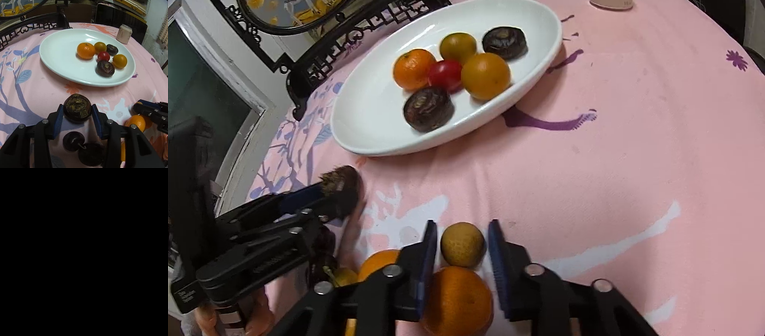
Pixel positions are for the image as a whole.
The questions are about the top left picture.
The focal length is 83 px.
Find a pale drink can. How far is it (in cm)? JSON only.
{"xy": [124, 34], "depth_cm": 27.5}
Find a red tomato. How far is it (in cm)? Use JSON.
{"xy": [103, 56], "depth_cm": 17.6}
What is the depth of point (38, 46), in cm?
21.4
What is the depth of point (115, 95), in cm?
15.5
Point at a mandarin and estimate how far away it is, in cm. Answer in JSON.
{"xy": [86, 50], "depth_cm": 17.2}
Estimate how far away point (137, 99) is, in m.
0.153
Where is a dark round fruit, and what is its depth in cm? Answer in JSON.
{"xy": [77, 107], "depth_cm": 10.7}
